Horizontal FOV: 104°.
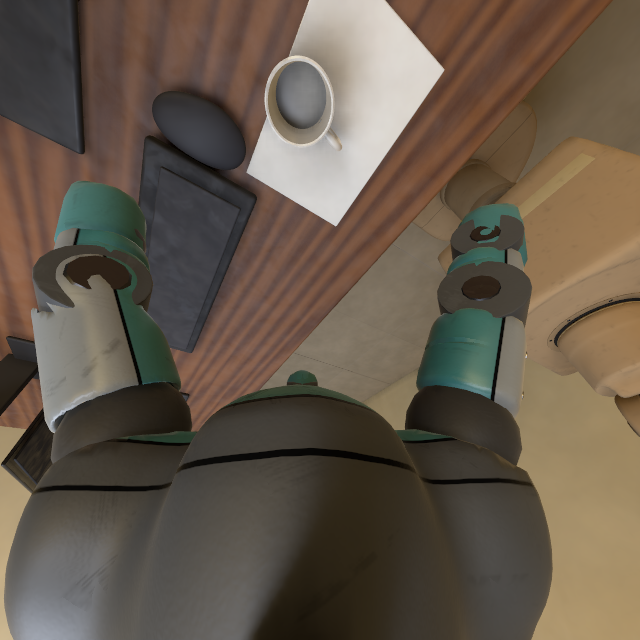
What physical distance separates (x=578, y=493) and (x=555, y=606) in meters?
0.535

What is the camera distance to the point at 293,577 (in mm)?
23

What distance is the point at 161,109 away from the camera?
0.367 metres

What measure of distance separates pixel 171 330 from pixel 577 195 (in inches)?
37.80

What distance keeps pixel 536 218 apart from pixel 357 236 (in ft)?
1.133

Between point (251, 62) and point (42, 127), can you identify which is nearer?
point (251, 62)

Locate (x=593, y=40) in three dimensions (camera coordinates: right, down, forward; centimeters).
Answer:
(93.9, -96.0, 85.2)

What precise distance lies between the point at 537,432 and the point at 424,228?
4.636 feet

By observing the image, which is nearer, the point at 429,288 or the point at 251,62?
the point at 251,62

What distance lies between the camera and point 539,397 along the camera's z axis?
1518mm

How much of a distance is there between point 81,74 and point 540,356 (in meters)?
0.971

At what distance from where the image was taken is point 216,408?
46.46 inches

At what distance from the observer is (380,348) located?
6.976 ft

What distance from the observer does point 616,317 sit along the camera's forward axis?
421mm

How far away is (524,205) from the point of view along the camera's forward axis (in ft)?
1.680

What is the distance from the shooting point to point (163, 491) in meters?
0.038

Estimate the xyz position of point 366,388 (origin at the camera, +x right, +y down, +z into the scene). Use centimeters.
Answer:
(49.7, 73.2, 264.9)

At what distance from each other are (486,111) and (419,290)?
1.325m

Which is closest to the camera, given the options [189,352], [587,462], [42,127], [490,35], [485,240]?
[485,240]

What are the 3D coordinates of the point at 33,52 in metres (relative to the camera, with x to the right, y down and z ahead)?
(-0.380, -0.355, 0.329)

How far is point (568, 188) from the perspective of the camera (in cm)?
45.2

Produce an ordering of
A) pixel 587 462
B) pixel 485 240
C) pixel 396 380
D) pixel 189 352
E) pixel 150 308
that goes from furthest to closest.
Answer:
1. pixel 396 380
2. pixel 587 462
3. pixel 189 352
4. pixel 150 308
5. pixel 485 240

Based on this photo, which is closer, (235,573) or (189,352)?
(235,573)
